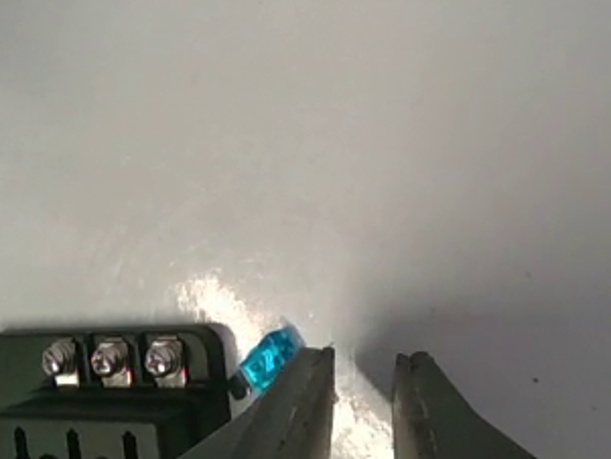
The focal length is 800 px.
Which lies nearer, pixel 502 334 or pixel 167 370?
pixel 502 334

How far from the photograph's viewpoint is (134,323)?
18.5 cm

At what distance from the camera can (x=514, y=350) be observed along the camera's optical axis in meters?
0.143

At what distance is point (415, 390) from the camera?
12.0cm

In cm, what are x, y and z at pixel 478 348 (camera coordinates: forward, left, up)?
(14.6, -3.2, -2.2)

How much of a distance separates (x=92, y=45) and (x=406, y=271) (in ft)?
0.298

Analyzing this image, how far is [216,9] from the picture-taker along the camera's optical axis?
0.171 metres

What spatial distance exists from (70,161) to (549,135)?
112 millimetres

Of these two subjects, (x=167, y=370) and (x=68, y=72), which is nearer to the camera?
(x=167, y=370)

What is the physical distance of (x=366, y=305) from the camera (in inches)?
6.19

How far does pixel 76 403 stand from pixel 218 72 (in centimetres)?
7.7

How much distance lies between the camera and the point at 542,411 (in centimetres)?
14.1

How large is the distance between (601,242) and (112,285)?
11.0cm

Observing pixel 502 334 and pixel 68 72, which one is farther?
pixel 68 72

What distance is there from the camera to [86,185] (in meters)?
0.191

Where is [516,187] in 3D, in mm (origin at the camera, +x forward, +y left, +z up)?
(142, -38, 7)

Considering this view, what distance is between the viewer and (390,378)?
6.12 inches

